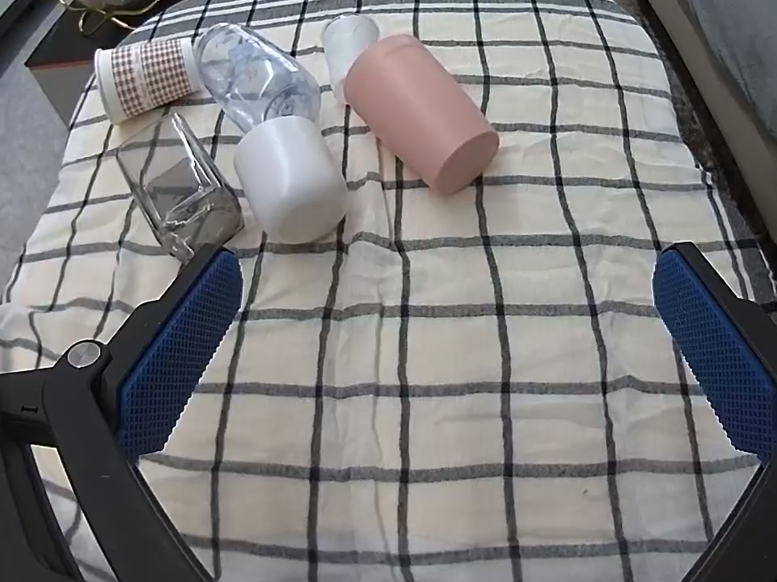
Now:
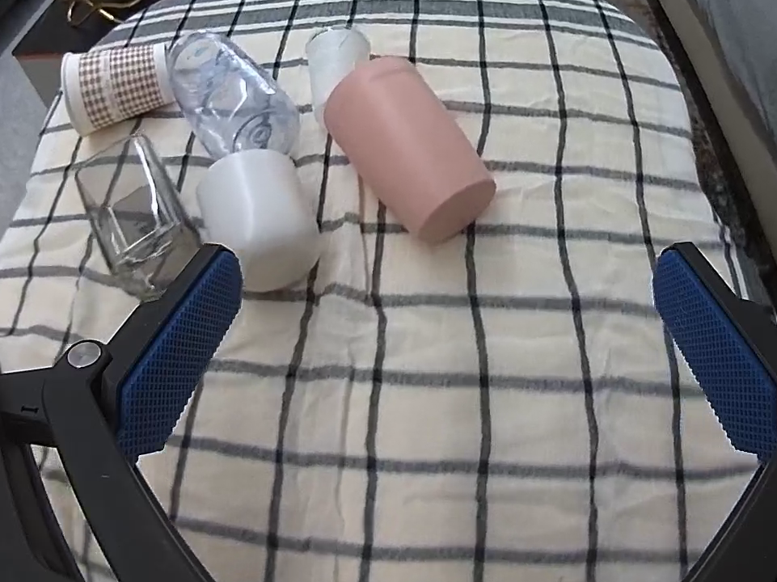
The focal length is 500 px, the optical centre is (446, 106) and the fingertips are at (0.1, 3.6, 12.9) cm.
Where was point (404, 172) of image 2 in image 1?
[418, 131]
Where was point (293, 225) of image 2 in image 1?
[324, 180]
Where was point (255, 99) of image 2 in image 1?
[279, 81]
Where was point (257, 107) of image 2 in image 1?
[281, 88]
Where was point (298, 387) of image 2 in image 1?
[333, 327]
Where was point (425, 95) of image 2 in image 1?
[433, 66]
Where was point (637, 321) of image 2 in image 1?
[632, 253]
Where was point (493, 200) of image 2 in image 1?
[497, 156]
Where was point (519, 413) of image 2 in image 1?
[533, 337]
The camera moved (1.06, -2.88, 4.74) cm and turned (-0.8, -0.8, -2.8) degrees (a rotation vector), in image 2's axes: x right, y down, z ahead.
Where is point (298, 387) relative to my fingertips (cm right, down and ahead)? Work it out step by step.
In image 1: (333, 327)
Lens distortion: too large to triangulate
Depth ≈ 24.4 cm
Right of the camera ≈ -8.5 cm
Down from the camera ≈ 16.1 cm
From the fingertips = (right, down, depth) - fingertips = (-8.5, 16.1, 24.4) - (0.1, 3.6, 12.9) = (-8.6, 12.5, 11.5) cm
Between the fingers? no
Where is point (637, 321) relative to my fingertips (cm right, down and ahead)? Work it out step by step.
In image 1: (632, 253)
Lens distortion: too large to triangulate
Depth ≈ 27.4 cm
Right of the camera ≈ 11.9 cm
Down from the camera ≈ 13.4 cm
From the fingertips = (right, down, depth) - fingertips = (11.9, 13.4, 27.4) - (0.1, 3.6, 12.9) = (11.8, 9.8, 14.5) cm
Between the fingers? no
